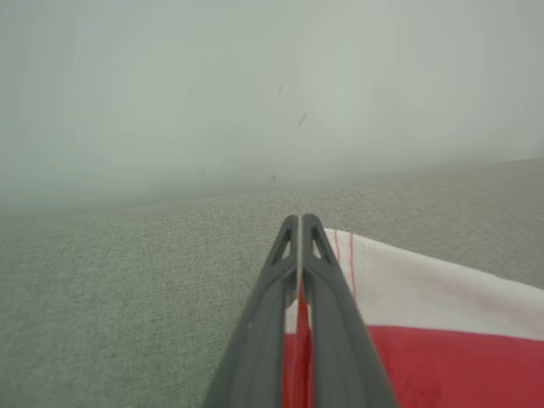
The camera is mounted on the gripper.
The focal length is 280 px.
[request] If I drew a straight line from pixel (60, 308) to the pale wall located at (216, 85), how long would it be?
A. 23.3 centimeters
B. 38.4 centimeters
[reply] A
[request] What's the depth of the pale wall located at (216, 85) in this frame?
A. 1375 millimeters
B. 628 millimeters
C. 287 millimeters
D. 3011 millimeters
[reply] C
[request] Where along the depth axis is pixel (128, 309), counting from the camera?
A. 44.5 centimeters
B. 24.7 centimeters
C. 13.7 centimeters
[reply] C
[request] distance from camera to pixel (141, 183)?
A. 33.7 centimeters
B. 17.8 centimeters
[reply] A
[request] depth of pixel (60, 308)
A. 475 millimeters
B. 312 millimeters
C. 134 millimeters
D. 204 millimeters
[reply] C
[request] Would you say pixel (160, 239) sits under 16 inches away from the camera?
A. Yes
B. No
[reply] A
